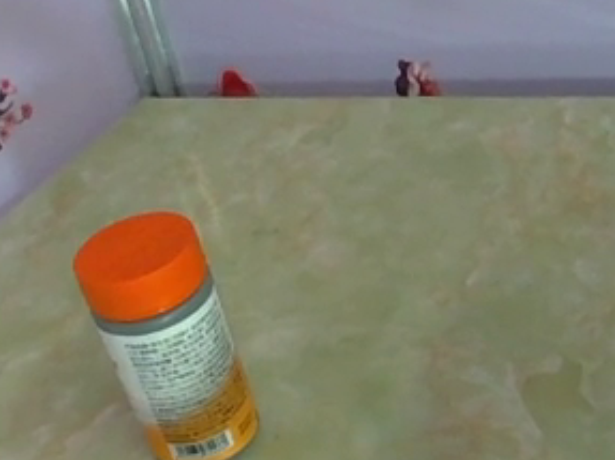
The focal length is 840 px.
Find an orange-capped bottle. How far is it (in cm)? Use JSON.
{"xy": [144, 277], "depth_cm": 32.0}
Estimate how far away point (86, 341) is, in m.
0.484
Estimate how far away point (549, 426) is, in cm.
35.3
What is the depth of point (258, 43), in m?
0.738
